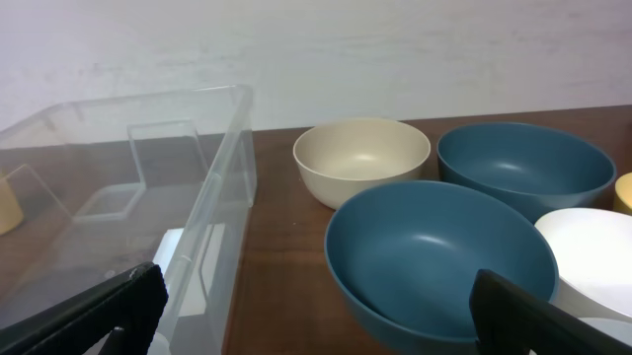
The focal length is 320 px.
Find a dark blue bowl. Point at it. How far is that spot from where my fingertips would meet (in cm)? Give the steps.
Where the fingertips would meet: at (312, 293), depth ≈ 9.5 cm
Dark blue bowl: at (529, 164), depth ≈ 40.7 cm
Ahead = object depth - fingertip depth = 40.7 - 9.5 = 31.2 cm
Right of the fingertips ≈ 27.8 cm
Down from the fingertips ≈ -5.0 cm
Total distance = sqrt(ahead^2 + right^2 + down^2) = sqrt(31.2^2 + 27.8^2 + (-5.0)^2) = 42.1 cm
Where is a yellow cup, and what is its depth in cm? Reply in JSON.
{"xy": [624, 187], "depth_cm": 32.2}
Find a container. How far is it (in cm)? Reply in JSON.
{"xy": [128, 168], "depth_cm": 44.7}
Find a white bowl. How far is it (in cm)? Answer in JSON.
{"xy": [356, 153], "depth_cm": 47.5}
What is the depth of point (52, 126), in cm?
38.7
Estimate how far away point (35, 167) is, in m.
0.35
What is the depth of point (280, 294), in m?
0.30
